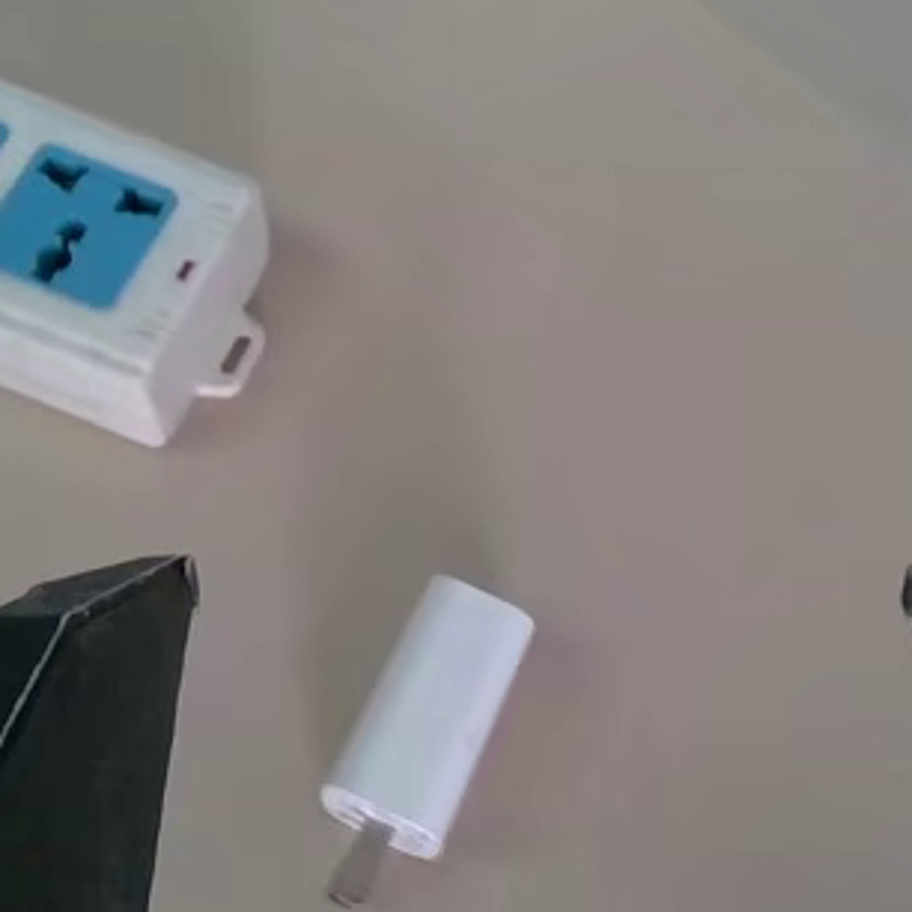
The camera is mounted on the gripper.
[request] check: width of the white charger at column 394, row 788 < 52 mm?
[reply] yep
